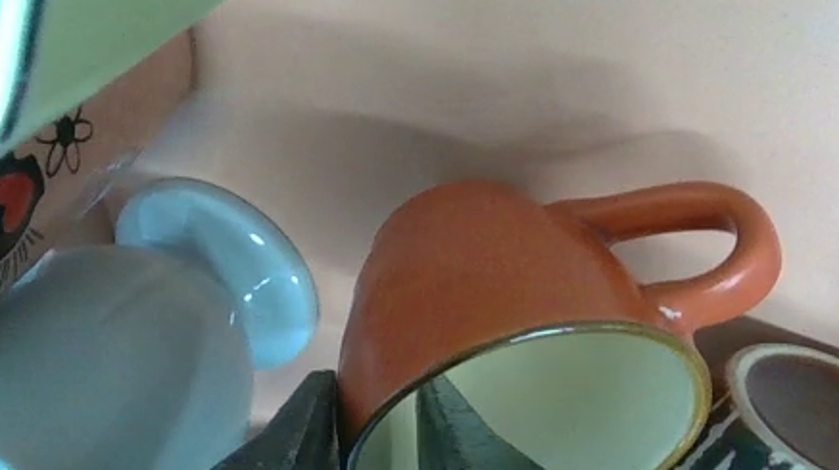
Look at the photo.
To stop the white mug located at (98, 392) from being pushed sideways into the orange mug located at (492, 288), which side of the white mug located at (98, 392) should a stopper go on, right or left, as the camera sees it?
right
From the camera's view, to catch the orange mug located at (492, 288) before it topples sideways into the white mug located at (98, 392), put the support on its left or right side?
left
